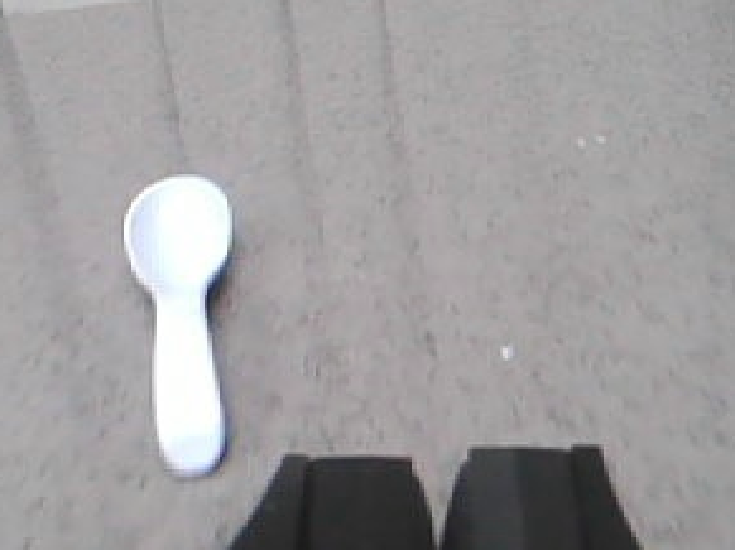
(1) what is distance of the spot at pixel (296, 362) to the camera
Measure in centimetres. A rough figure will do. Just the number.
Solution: 38
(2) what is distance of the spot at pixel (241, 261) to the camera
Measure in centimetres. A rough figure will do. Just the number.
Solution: 44
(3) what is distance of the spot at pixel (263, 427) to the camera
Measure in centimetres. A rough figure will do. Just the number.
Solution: 35
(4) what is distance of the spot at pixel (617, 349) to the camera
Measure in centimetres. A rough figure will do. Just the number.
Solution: 36
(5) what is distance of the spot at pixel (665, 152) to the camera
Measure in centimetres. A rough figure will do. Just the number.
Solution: 48
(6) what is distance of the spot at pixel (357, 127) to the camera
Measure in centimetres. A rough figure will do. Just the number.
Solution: 55
